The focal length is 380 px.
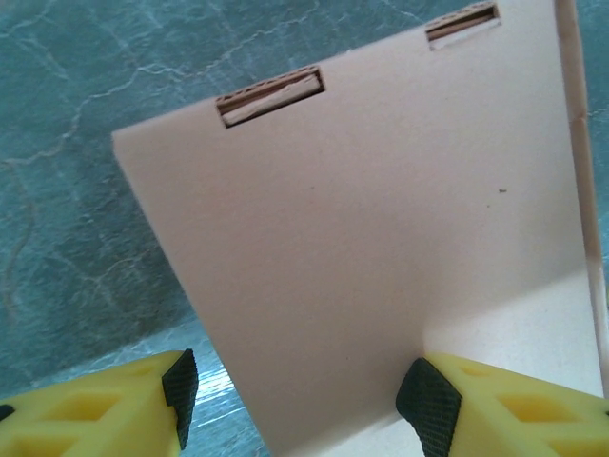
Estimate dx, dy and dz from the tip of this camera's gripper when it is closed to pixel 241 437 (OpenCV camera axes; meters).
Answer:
(-0.020, 0.033, 0.028)

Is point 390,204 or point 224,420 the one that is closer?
point 390,204

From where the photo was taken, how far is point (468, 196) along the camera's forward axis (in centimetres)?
8.4

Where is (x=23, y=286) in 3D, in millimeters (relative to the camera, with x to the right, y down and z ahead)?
(-68, 14, 91)

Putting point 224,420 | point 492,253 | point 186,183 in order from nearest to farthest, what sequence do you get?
point 186,183, point 492,253, point 224,420

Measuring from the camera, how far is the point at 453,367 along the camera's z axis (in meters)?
0.079

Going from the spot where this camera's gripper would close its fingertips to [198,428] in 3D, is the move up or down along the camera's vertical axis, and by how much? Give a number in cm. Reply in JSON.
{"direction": "down", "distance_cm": 2.7}

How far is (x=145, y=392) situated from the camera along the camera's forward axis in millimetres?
68

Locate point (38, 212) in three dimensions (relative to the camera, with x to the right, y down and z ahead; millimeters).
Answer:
(-63, -4, 90)

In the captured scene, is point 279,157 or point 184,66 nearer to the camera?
point 279,157

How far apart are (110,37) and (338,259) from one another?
0.076 m

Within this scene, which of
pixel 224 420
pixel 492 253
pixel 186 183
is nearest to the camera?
pixel 186 183

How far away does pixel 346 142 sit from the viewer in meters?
0.072

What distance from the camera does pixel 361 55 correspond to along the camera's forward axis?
0.230 ft

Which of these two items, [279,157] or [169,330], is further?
[169,330]

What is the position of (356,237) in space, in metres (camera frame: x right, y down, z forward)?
(0.012, 0.002, 0.077)

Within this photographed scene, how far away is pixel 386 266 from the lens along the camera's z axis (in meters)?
0.080

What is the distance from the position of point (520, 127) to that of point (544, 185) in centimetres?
1.7

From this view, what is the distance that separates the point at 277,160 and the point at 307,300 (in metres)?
0.029

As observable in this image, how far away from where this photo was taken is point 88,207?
9.4cm

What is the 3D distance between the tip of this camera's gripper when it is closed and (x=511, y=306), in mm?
55

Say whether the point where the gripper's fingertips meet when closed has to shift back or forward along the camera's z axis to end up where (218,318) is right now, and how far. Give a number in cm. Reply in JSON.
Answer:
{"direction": "back", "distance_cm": 2.2}

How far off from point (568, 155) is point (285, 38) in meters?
0.080

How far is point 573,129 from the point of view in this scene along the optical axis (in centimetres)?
9.1

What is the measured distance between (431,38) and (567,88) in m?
0.040

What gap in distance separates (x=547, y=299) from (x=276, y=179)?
8.3cm

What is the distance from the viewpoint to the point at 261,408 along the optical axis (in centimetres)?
7.8
